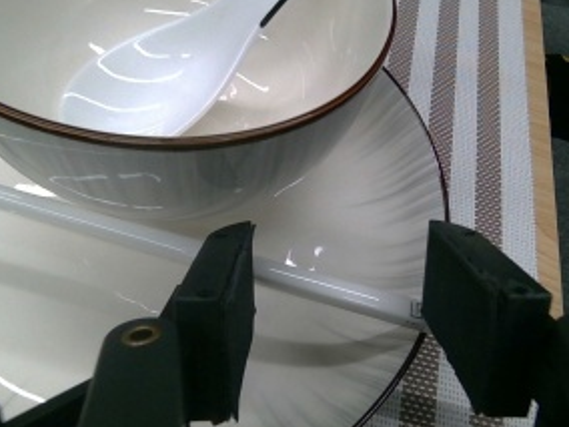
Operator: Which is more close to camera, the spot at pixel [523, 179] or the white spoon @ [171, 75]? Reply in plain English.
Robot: When the spot at pixel [523, 179] and the white spoon @ [171, 75] are compared by distance to the camera, the closer is the white spoon @ [171, 75].
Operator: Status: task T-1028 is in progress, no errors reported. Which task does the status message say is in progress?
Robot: The task in progress is T-1028.
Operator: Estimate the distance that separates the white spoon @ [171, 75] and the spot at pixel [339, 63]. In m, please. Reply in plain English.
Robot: Between the white spoon @ [171, 75] and the spot at pixel [339, 63], the distance is 0.052 m.
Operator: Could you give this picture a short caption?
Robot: Gripper reaching over a table setting
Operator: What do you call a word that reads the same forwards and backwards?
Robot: A word like that is called a palindrome.
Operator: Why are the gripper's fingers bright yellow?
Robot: They aren't yellow; the gripper's fingers are black.
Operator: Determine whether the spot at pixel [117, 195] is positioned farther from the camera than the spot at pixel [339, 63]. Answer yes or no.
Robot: No
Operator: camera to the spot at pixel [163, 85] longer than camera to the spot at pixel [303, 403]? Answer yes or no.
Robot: Yes
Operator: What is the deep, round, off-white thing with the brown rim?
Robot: It is a bowl.
